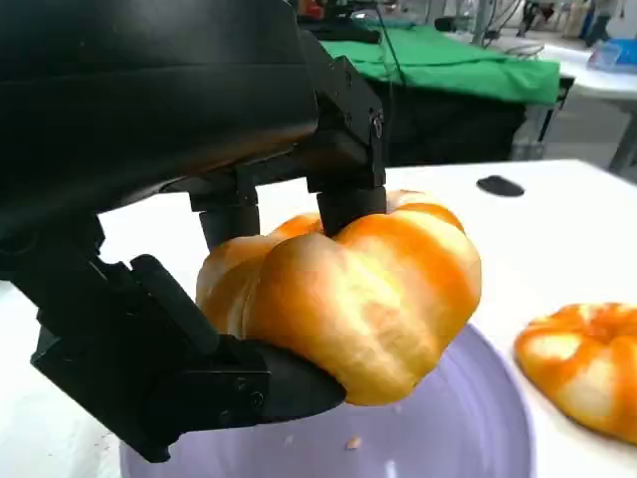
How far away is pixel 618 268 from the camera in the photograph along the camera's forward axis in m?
0.351

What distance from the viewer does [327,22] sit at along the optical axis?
40.21 inches

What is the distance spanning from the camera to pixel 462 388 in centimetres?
22.4

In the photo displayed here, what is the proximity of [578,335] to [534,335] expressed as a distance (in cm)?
2.4

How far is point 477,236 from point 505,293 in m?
0.090

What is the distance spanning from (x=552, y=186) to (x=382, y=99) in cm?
33.5

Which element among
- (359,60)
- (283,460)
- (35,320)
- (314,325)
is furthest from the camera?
(359,60)

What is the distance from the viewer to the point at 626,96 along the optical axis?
745mm

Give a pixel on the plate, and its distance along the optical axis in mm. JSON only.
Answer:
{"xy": [481, 420], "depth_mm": 206}

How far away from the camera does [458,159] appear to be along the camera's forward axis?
0.773m

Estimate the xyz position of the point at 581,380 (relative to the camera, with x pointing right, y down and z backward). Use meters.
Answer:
(0.142, 0.076, -0.208)

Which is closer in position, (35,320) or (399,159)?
(35,320)

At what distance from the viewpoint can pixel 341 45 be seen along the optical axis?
0.855 m

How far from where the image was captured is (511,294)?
0.315 meters

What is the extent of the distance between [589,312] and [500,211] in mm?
209

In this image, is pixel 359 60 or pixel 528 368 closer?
pixel 528 368

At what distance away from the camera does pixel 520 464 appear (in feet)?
0.572

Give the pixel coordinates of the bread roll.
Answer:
(351, 293)

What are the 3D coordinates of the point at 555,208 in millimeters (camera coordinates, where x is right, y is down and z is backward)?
(276, -36, -453)
